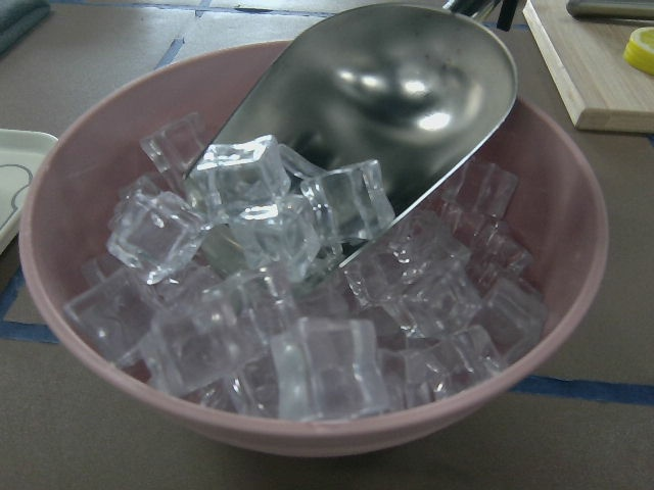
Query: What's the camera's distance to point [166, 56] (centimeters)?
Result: 42.8
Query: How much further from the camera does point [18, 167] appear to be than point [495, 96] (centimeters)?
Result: 11.4
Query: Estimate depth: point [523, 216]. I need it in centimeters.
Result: 20.6
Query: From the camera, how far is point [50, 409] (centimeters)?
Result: 20.8
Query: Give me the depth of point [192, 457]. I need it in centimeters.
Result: 19.5
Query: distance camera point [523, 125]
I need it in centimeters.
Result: 20.6
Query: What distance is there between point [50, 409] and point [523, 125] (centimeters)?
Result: 24.1
